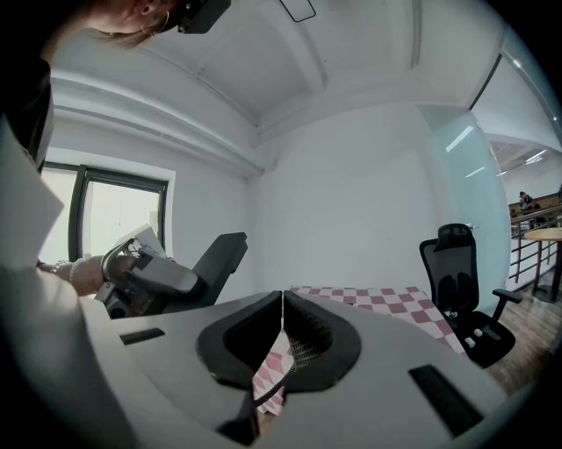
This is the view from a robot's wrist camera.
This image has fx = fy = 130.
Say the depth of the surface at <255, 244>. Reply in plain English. The camera is separated from the surface at <255, 244> by 1.86m.
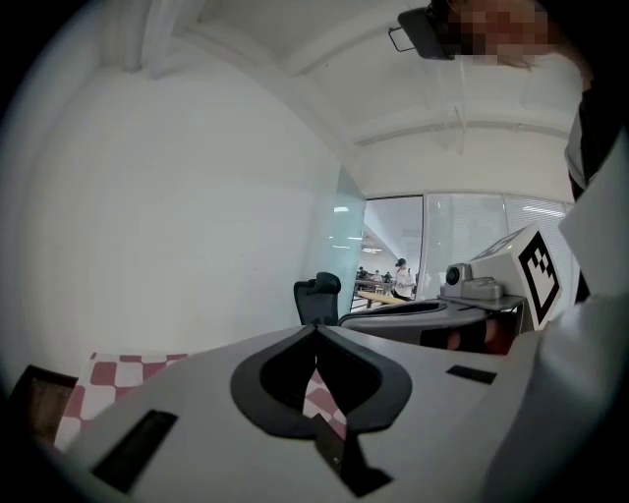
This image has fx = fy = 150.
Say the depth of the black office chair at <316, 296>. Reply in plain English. The camera is separated from the black office chair at <316, 296> by 1.14m.
